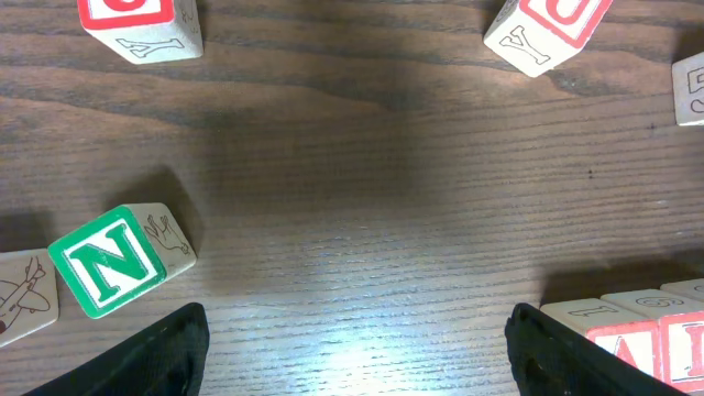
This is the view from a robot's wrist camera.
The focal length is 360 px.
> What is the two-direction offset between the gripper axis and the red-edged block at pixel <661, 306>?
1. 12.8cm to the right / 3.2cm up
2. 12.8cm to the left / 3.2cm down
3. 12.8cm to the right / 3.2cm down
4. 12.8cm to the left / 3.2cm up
3.
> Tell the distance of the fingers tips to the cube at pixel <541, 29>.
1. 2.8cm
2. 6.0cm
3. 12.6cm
3.
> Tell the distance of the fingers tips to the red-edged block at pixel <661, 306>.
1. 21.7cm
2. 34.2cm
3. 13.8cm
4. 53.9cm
3.
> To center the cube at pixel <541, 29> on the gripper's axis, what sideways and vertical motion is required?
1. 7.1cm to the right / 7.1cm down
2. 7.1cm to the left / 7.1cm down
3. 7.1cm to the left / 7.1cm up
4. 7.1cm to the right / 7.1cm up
4.
